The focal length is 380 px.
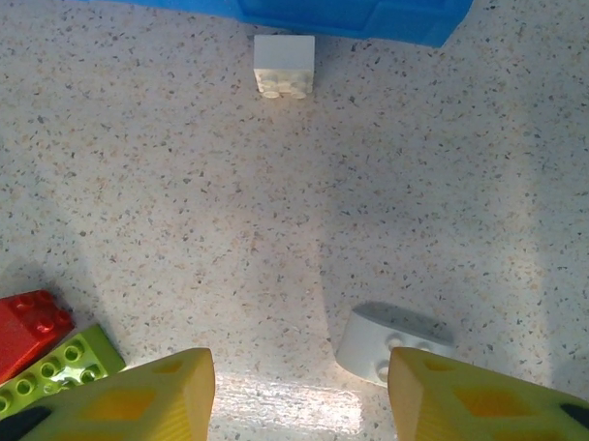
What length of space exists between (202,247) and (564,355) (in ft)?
0.741

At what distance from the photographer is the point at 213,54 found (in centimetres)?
23.1

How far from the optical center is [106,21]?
0.232 metres

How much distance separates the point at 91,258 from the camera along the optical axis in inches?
8.95

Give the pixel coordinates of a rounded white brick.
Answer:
(395, 344)

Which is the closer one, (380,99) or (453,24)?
(453,24)

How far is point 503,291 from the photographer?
224 mm

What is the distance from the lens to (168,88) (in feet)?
0.755

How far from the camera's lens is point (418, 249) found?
0.741 feet

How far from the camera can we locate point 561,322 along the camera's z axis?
223mm

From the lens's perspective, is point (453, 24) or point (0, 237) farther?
point (0, 237)

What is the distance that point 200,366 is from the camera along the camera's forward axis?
8.2 centimetres

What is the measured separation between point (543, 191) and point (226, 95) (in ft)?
0.656

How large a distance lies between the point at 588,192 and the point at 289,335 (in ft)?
0.653

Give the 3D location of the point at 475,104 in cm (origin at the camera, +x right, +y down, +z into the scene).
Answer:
(10.9, -7.0, 22.8)

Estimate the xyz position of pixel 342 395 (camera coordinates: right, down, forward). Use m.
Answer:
(0.029, 0.104, 0.223)

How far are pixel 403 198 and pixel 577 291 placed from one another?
119mm

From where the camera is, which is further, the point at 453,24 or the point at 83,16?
the point at 83,16
